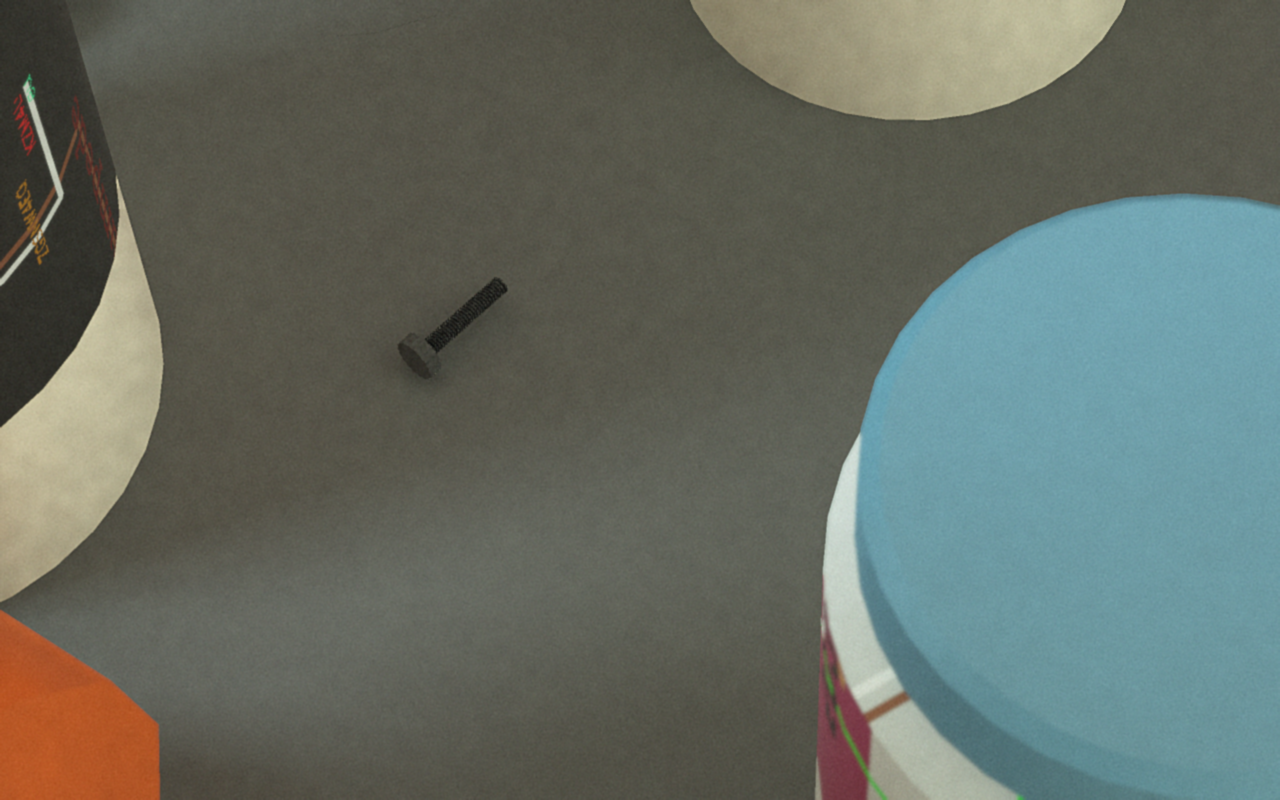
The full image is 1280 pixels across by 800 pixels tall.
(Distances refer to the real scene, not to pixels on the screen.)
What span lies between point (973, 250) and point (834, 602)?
0.623 feet

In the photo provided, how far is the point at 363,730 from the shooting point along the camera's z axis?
0.460 metres

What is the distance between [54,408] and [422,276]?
0.237ft

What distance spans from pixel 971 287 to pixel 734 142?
202mm

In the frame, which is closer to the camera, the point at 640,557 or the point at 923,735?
the point at 923,735

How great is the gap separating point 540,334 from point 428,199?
0.031 meters

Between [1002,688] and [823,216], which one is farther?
[823,216]

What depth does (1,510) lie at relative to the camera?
0.456 m

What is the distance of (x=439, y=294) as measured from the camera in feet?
1.635

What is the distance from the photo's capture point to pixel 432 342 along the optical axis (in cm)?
48.8

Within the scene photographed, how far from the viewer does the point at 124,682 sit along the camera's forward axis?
1.527ft

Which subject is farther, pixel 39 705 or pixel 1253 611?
pixel 39 705

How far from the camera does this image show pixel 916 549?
11.73 inches

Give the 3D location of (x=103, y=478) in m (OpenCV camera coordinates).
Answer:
(-0.078, 0.011, 0.474)

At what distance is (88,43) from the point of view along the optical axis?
52.6cm

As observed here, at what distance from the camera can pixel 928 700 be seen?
300 millimetres

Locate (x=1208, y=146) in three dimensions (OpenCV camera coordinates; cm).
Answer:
(8.9, -4.0, 50.8)

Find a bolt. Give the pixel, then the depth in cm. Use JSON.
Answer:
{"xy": [429, 347], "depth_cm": 48.5}
